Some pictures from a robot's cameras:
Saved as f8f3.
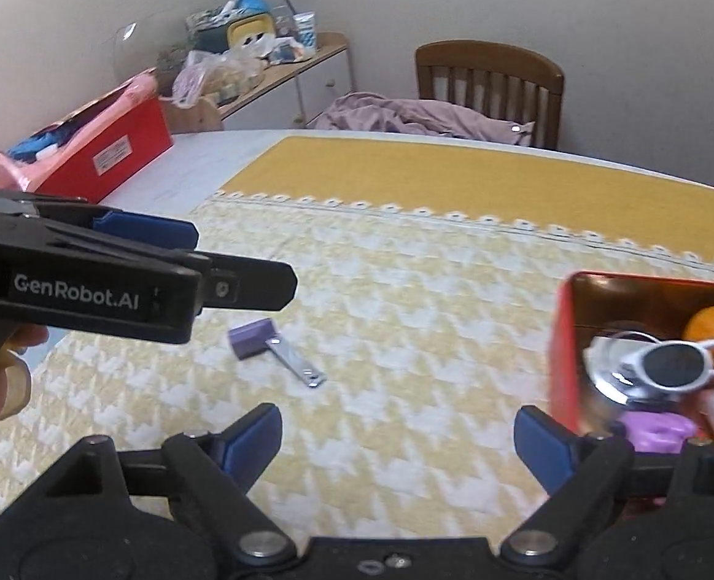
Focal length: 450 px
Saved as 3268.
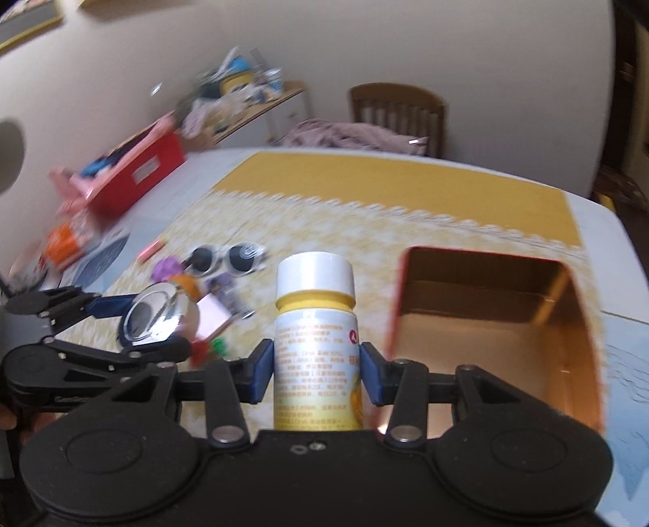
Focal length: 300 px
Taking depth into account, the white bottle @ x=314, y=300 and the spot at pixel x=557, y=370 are 26.1 cm apart.
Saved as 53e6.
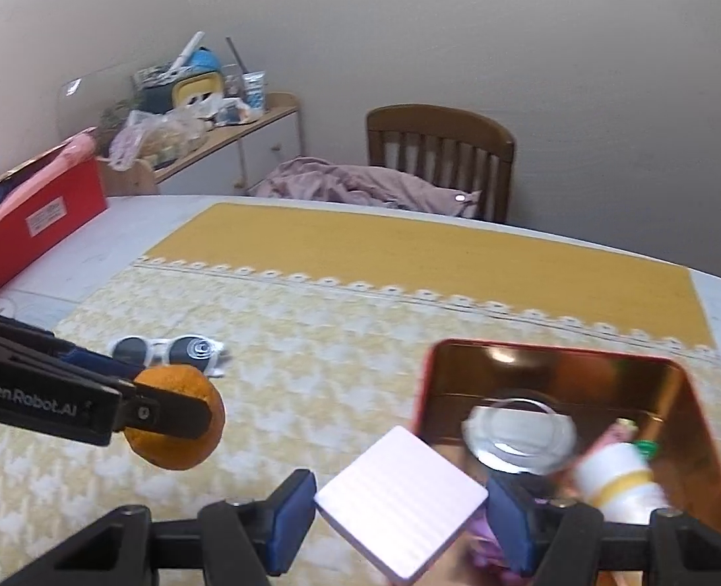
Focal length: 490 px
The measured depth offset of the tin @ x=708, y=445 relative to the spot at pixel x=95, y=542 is 16.1 cm.
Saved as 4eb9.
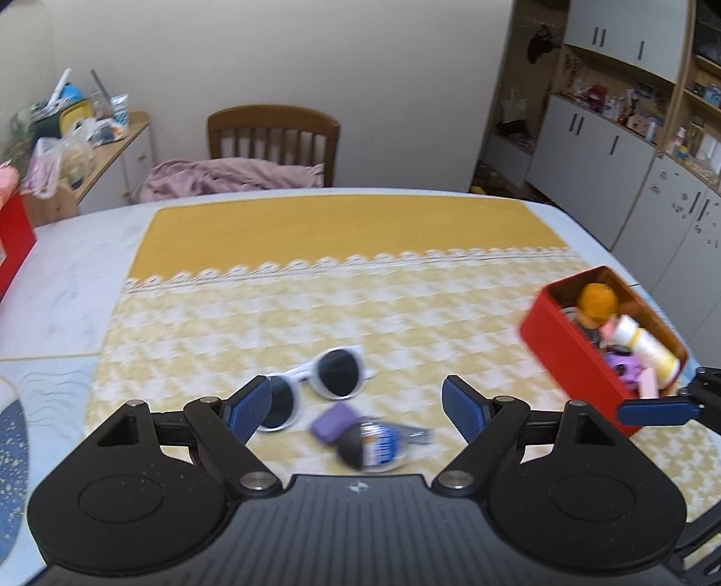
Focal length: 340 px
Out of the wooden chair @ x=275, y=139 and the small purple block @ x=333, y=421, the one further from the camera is the wooden chair.
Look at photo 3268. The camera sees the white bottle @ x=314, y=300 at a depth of 13.9 cm.
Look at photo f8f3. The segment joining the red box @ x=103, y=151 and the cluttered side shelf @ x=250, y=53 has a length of 49.4 cm.
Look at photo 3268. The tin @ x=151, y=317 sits 20.4 cm from the camera.
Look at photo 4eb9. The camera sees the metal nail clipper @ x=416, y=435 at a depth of 25.2 cm.
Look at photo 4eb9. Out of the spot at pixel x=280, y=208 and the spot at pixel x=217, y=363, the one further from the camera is the spot at pixel x=280, y=208.
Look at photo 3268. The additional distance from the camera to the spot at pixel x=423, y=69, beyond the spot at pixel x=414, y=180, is 41.7 cm.
